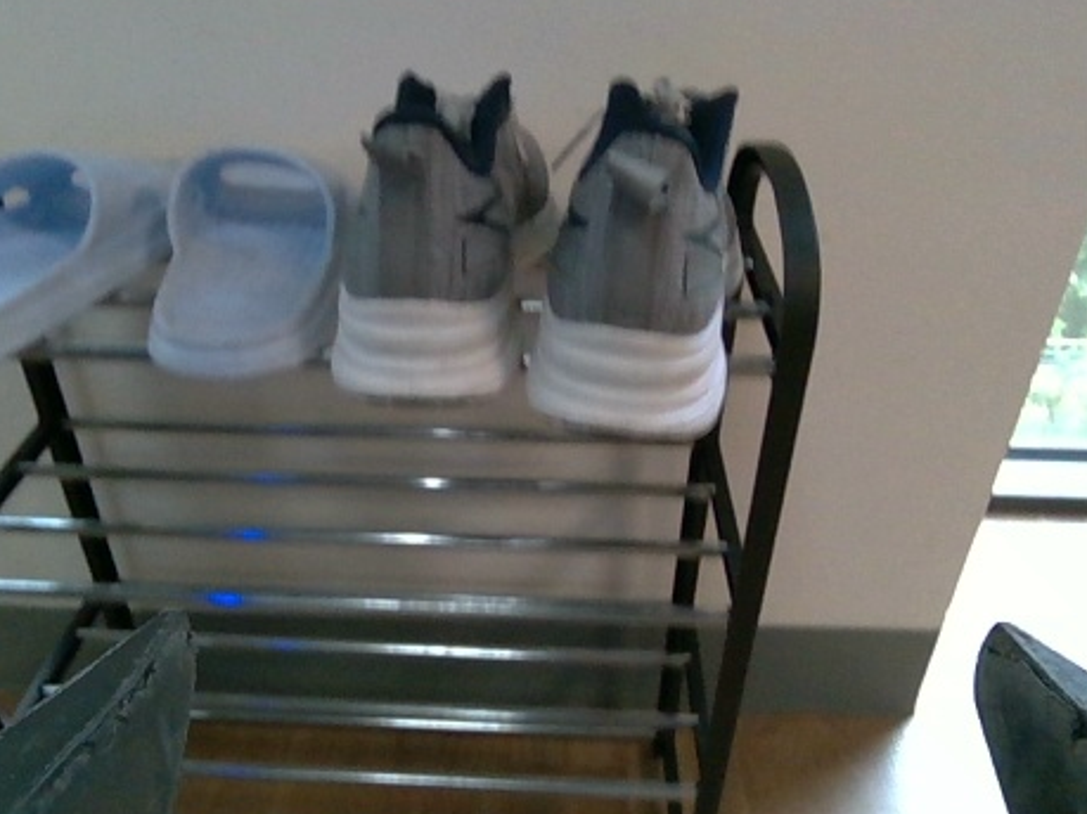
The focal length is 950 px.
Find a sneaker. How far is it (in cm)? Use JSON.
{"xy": [453, 185], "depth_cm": 37.4}
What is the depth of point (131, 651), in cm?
8.9
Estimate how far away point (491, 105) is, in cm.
39.1
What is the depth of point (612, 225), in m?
0.36
